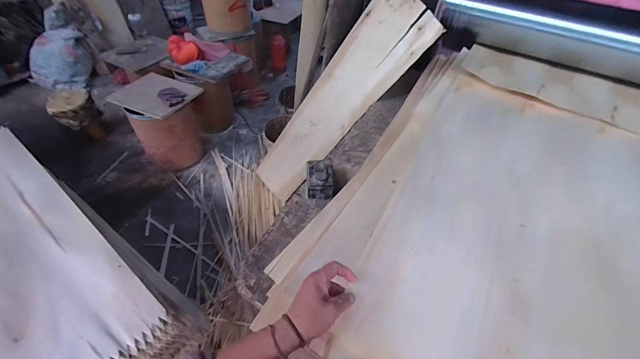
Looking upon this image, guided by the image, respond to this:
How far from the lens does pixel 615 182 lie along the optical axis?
2.532ft

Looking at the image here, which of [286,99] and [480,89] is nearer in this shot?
[480,89]

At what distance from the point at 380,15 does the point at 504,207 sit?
0.81 meters

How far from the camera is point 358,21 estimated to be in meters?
1.13

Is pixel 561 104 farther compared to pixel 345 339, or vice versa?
pixel 561 104

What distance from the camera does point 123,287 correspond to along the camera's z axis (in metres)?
0.78

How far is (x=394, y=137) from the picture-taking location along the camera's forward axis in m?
0.87

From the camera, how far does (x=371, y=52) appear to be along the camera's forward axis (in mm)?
1145

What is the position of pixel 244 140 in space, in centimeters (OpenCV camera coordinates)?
(-59.9, -30.8, 228.7)

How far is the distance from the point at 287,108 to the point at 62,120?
1487mm

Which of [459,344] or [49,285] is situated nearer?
[459,344]

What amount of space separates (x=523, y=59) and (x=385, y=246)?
117.5 cm

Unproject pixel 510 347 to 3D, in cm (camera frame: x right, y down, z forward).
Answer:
(31.3, 27.6, 47.5)

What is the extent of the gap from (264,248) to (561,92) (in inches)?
44.57

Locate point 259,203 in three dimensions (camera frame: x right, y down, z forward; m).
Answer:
(-0.367, 0.143, 1.754)

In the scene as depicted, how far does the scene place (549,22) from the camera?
1137 millimetres

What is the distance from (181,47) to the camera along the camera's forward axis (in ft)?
6.44

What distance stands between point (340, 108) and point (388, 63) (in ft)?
0.95

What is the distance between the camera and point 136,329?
0.74 metres

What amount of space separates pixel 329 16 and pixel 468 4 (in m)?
0.58

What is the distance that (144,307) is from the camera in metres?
0.77

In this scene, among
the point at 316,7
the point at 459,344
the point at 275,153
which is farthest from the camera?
the point at 275,153

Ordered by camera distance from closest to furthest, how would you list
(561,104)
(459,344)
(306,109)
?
(459,344), (561,104), (306,109)
